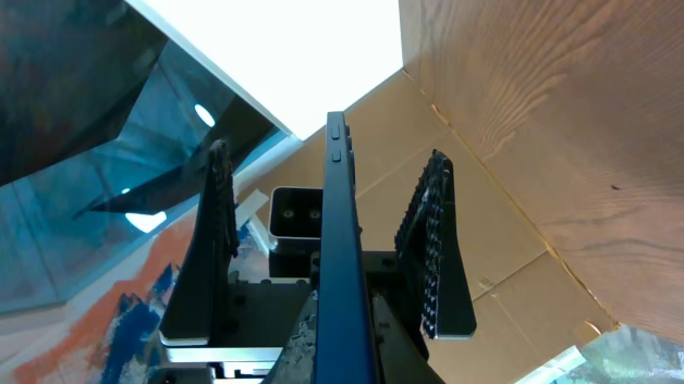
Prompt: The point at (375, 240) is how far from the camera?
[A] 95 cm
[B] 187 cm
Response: [A] 95 cm

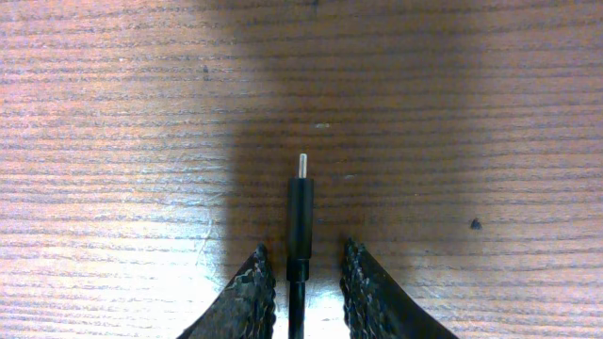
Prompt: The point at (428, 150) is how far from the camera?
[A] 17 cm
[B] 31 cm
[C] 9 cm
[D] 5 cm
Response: [C] 9 cm

